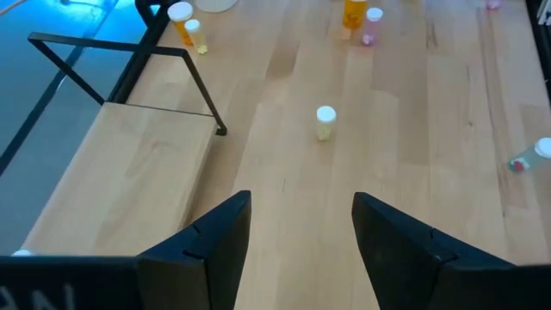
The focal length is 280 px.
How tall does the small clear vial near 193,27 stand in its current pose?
Its top is 6.0 cm up.

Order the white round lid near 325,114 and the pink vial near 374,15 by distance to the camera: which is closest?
Pretty sure it's the white round lid.

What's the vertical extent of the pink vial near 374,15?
Its top is 6.4 cm up.

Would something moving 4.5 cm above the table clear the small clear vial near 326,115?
no

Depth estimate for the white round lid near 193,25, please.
Close to 49.6 cm.

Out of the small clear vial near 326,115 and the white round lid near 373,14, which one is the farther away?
The white round lid is farther.

